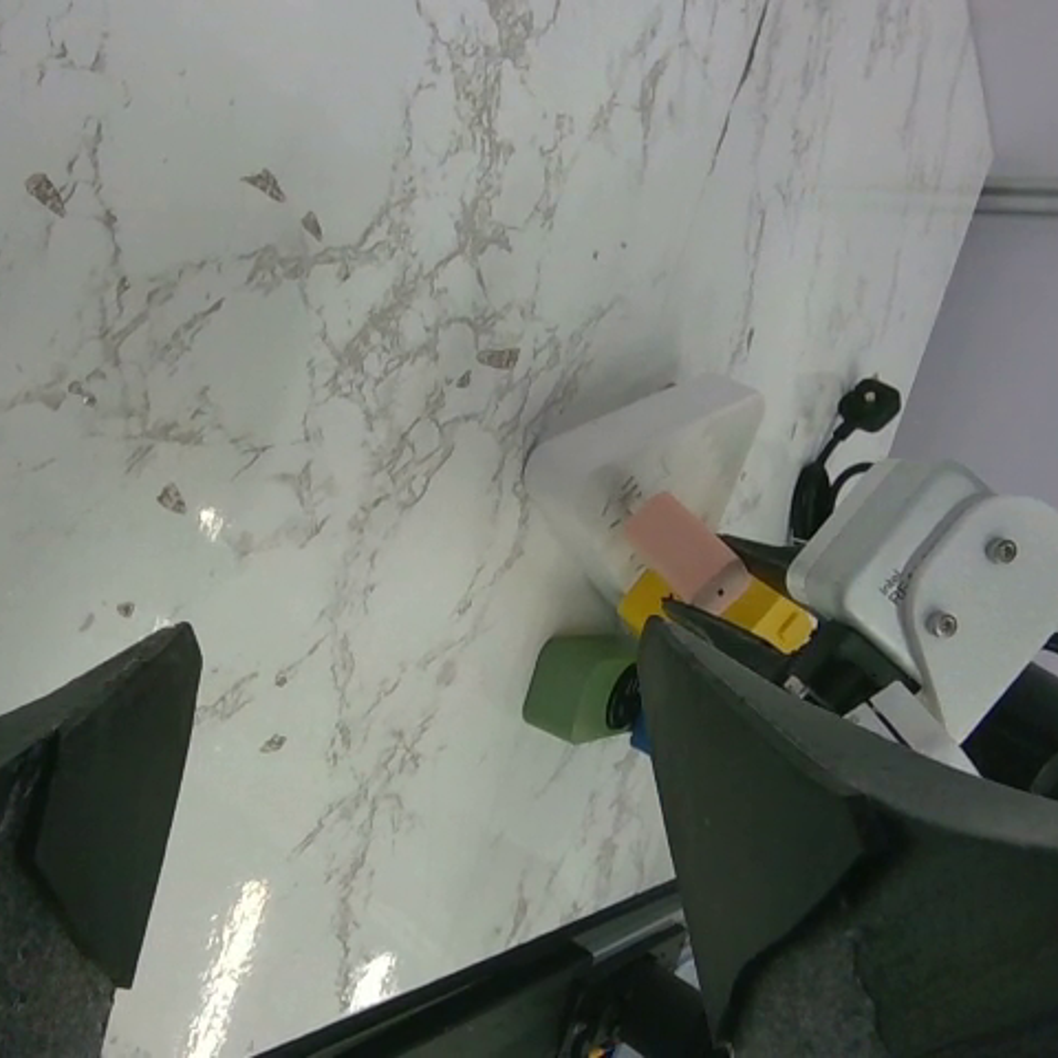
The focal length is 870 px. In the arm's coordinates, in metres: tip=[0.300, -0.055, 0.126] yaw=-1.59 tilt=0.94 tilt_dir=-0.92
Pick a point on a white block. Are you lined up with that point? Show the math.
White block: pixel (644, 459)
Going straight down, the gripper lands at: (89, 496)
Error right in the image ≈ 0.227 m
Error up in the image ≈ -0.030 m (measured in the arm's xy plane; from this camera angle, the point appears above the landing spot)
Image right, in the arm's axes = (cos(yaw), sin(yaw)) = (cos(-1.59), sin(-1.59)) = (-0.019, -1.000)
Image up, in the arm's axes = (-sin(yaw), cos(yaw)) = (1.000, -0.019)
Move = error right × image right + error up × image up = 0.227 × (-0.019, -1.000) + (-0.030) × (1.000, -0.019) = (-0.034, -0.226) m
New position = tip + move = (0.300, -0.055) + (-0.034, -0.226) = (0.266, -0.281) m
Length of the move = √((-0.034)² + (-0.226)²) = 0.229 m
Lined up (within 0.02 m)? 0.229 ≥ 0.02, so no
